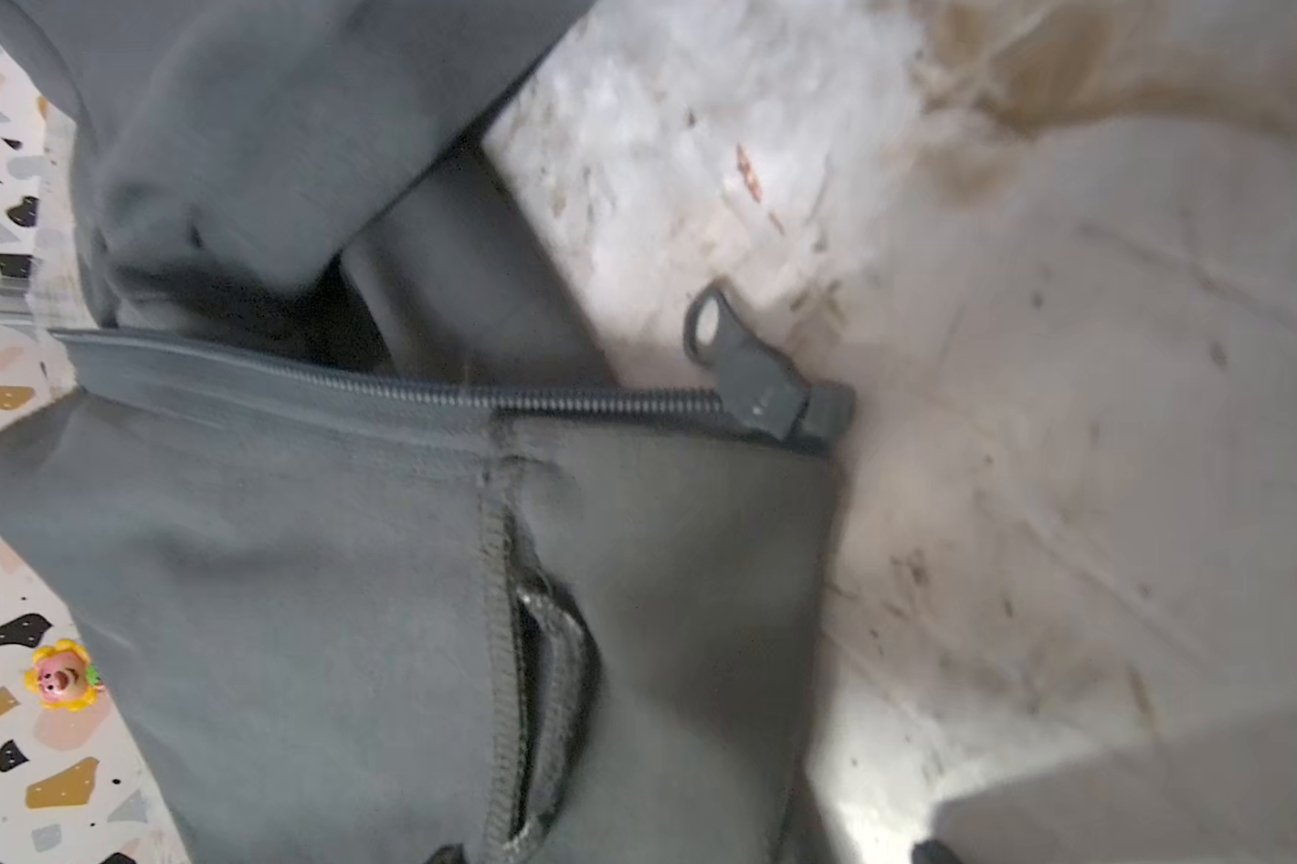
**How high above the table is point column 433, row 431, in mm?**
25

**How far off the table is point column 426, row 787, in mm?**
26

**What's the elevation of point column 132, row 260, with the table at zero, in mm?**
51

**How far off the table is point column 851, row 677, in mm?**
0

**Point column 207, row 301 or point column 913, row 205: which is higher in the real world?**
point column 207, row 301

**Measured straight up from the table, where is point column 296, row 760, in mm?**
37

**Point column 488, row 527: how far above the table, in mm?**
21

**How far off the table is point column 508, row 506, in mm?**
20

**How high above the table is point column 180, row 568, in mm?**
49

